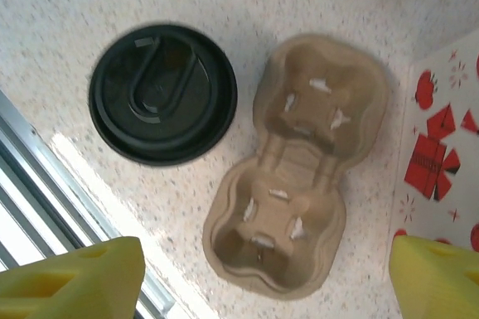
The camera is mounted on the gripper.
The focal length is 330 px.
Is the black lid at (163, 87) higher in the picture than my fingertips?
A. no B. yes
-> B
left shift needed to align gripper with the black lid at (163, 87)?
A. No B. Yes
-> B
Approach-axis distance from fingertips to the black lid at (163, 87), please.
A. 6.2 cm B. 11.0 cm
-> B
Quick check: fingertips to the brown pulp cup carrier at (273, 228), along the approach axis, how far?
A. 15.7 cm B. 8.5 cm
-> A
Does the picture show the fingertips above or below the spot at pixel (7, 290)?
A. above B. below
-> A
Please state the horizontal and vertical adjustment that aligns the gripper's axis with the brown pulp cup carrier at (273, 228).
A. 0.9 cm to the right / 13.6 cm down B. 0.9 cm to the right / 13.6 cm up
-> A
